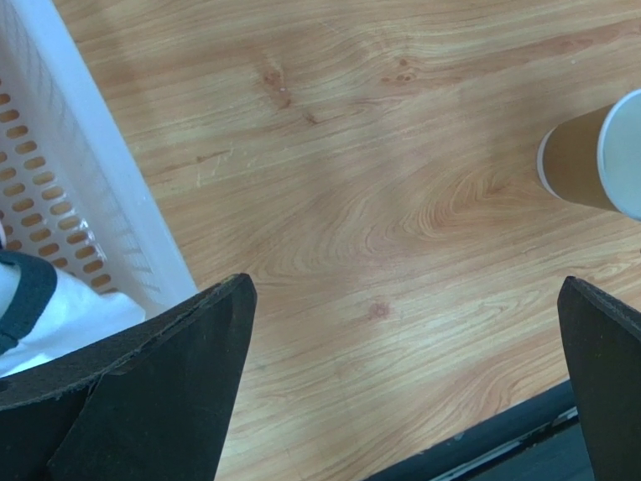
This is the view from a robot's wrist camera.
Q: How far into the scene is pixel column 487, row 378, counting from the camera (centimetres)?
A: 41.7
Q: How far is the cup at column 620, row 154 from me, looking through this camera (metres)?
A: 0.339
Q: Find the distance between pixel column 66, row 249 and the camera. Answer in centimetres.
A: 34.5
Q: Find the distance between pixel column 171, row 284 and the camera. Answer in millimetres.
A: 262
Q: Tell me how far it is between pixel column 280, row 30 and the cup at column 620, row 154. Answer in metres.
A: 0.242
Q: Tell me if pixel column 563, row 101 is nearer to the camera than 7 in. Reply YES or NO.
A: NO
